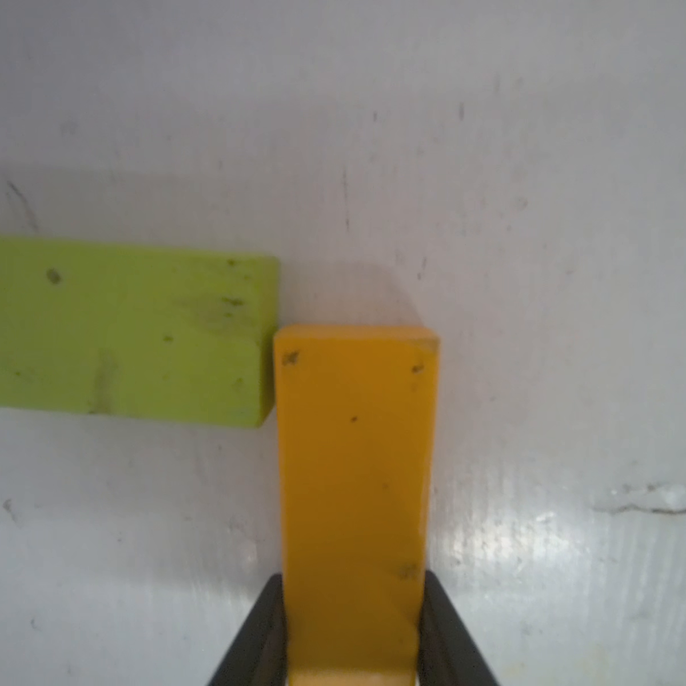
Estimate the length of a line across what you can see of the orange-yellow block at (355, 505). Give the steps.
Real size ≈ 2.8 cm
Edges: (281, 505), (428, 505)
Apparent size = 428 - 281 = 147 px
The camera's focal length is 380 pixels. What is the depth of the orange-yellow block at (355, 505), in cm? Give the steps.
Depth = focal length · real size / apparent size = 380 · 2.8 / 147 = 7.2 cm
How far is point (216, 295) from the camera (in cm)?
6.4
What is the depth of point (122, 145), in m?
0.073
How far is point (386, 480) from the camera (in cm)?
7.1
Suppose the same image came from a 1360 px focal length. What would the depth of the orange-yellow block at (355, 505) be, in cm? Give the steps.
Depth = focal length · real size / apparent size = 1360 · 2.8 / 147 = 25.9 cm
